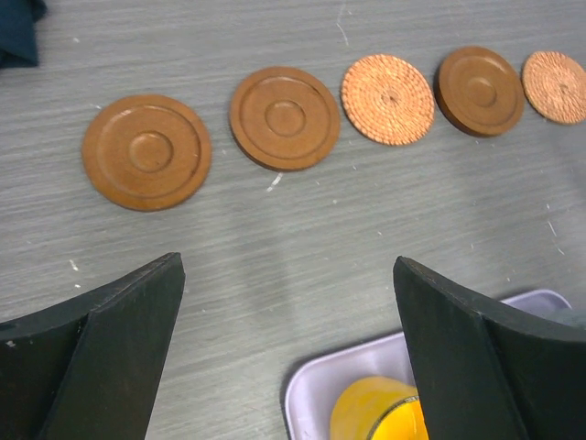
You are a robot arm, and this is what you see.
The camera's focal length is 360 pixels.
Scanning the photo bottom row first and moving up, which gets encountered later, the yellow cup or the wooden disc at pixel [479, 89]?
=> The wooden disc
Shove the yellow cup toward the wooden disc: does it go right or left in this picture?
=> Right
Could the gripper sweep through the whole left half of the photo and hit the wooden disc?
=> No
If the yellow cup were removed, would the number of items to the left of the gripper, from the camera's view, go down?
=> No
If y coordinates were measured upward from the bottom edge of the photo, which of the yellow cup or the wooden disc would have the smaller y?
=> The yellow cup
